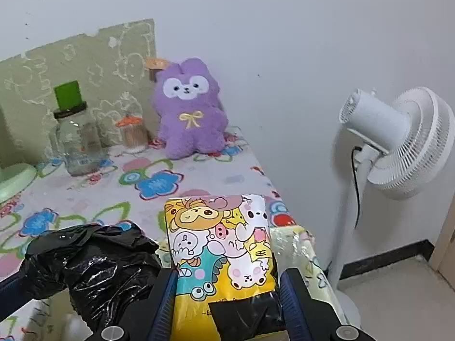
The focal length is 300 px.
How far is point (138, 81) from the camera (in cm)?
61.2
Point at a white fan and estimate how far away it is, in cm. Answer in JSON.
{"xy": [406, 135], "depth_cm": 56.9}
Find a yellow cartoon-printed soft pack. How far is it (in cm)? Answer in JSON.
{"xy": [227, 301], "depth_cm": 11.1}
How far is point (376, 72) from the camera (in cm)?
68.7
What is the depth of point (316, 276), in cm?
17.8
